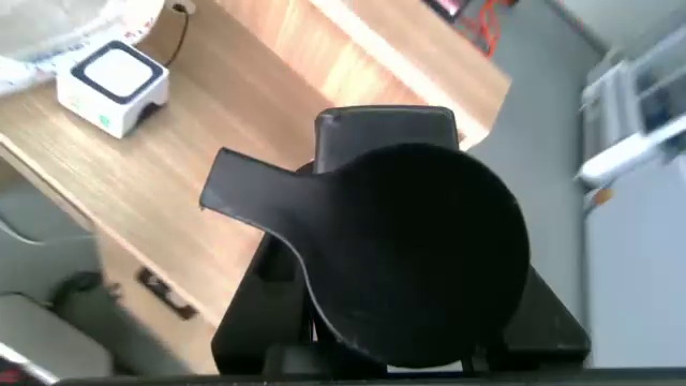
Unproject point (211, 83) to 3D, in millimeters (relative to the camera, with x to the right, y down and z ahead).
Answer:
(-243, -203, 654)

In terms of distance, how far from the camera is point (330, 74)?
729 mm

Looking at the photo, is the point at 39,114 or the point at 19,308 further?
the point at 19,308

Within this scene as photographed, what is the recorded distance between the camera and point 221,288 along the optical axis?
19.19 inches

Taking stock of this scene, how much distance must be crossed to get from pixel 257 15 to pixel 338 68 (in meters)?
0.206

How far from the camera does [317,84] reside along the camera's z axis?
761 millimetres

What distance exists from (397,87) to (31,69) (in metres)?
0.562

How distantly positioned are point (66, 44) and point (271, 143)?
13.71 inches

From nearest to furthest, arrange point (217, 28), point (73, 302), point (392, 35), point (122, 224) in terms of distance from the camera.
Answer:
point (122, 224) < point (392, 35) < point (217, 28) < point (73, 302)

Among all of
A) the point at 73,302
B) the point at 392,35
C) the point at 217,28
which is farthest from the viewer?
the point at 73,302

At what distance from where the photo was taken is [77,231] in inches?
39.67

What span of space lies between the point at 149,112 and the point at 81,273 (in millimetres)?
687

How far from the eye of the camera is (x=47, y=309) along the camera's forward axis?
2.869 ft

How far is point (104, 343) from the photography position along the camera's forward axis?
3.000ft

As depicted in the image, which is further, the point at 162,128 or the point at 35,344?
the point at 35,344

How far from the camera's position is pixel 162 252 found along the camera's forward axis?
0.470 m

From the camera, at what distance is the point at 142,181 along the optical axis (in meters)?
0.502

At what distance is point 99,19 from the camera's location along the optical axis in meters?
0.583

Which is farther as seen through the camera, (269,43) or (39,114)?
(269,43)

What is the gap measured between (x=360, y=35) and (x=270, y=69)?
0.795 ft

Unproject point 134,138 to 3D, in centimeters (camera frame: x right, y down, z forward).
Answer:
(-31.2, -7.9, 52.5)

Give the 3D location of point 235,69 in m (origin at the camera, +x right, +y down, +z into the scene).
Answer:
(-0.215, -0.248, 0.708)

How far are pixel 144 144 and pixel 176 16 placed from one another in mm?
317
